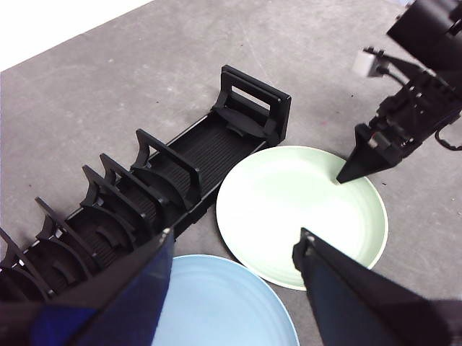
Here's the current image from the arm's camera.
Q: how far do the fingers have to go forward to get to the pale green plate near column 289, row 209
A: 261 mm
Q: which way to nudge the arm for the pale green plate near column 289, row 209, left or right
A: right
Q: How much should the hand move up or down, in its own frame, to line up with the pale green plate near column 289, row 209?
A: 118 mm down
